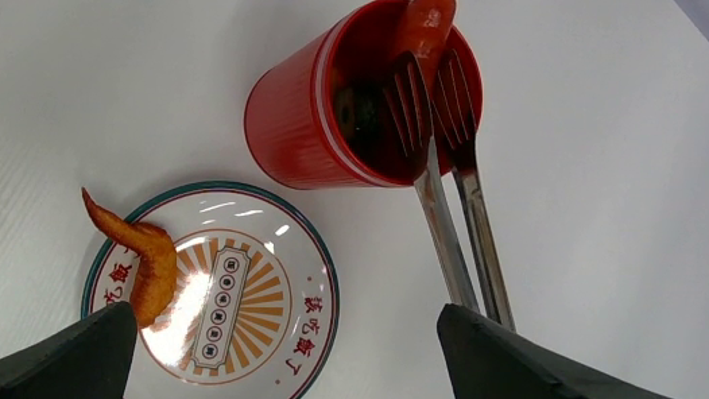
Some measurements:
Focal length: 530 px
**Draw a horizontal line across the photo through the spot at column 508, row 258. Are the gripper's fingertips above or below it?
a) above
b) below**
b

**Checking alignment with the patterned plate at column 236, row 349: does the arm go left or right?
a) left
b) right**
a

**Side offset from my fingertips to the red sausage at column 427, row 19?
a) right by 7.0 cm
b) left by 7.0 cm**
a

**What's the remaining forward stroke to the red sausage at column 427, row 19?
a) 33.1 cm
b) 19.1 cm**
b

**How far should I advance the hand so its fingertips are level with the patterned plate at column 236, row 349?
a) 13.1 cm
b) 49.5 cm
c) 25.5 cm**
a

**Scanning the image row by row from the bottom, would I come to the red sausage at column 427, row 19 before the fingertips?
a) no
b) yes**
a

